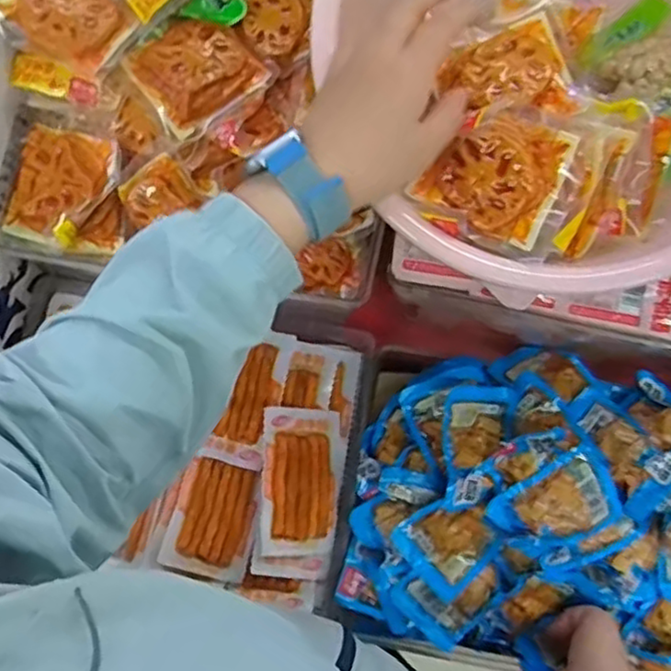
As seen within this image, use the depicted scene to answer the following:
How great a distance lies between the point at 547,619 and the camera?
1.856 ft

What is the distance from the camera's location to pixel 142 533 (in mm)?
561

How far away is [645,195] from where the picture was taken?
18.70 inches

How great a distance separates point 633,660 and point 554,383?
0.234 meters

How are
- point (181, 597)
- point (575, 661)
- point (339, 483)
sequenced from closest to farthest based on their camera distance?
1. point (181, 597)
2. point (575, 661)
3. point (339, 483)

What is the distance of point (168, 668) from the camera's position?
0.262m

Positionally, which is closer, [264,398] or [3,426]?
[3,426]

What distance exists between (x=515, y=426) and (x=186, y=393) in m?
0.301

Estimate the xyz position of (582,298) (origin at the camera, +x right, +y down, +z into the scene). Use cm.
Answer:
(19.1, -2.9, 52.9)

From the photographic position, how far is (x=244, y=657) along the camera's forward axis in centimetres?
29.5

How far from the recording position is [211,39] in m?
0.534

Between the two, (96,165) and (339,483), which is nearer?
(96,165)

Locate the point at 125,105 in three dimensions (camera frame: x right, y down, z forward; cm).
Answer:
(-16.4, -17.9, 53.2)

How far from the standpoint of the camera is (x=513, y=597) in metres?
0.551

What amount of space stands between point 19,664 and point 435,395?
0.380 metres

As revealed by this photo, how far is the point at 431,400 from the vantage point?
55.9 cm

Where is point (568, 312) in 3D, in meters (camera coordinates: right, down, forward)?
(0.179, -0.017, 0.525)

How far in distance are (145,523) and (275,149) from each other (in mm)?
342

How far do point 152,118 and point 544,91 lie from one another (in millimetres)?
294

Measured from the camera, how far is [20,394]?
32.7 cm

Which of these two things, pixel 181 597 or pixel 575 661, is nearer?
pixel 181 597

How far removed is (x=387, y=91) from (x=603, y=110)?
160 millimetres

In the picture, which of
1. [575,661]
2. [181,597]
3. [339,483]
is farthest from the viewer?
[339,483]
